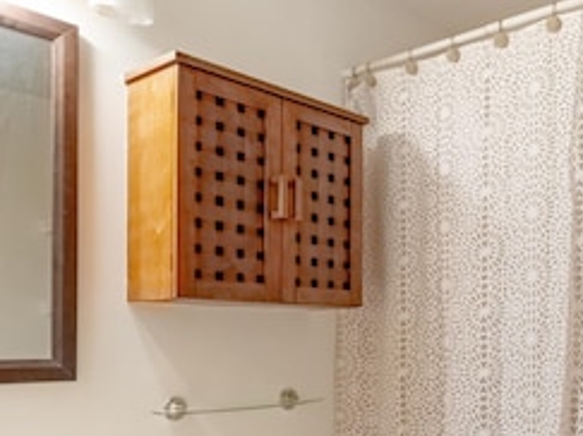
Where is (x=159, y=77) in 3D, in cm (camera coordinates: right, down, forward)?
(-28, -31, 178)

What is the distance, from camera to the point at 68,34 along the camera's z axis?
5.94 ft

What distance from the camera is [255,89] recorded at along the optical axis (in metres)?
1.86

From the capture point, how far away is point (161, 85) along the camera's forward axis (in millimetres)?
1771

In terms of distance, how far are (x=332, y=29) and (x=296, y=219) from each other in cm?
78

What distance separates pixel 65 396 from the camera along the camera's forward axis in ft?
5.62

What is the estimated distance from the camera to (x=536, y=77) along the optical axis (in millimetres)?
1750

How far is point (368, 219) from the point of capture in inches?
86.5

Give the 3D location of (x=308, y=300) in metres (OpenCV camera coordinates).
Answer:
(0.06, 0.23, 1.89)

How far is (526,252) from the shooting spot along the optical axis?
1.71 metres

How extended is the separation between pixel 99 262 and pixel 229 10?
815 millimetres

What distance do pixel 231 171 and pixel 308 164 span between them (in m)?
0.24

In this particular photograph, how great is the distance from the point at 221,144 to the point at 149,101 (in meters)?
0.19

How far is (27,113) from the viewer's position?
1.76 metres

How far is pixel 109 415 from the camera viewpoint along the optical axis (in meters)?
1.76

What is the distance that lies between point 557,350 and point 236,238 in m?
0.85

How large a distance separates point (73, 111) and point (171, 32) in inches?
14.9

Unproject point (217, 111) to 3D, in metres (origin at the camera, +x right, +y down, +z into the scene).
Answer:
(-0.15, -0.24, 1.79)
